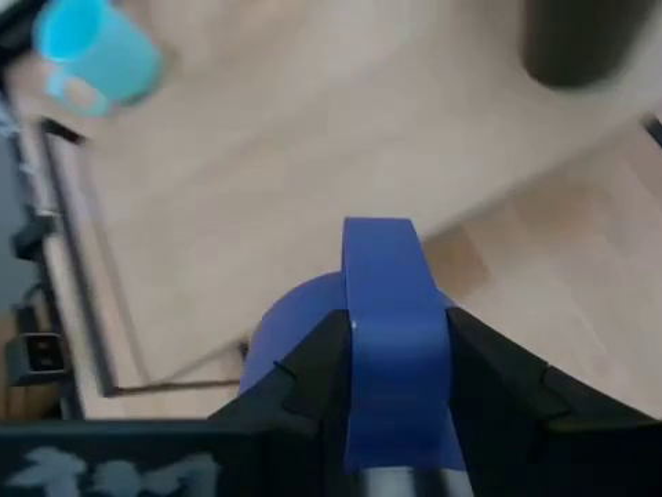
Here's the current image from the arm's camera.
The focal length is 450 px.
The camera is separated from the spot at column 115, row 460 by 3.6 cm.
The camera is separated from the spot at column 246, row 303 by 27.2 cm.
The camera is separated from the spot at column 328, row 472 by 6.6 cm.
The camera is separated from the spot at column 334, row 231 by 26.3 cm.
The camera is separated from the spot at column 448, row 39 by 26.6 cm.
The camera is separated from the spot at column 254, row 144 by 29.4 cm.
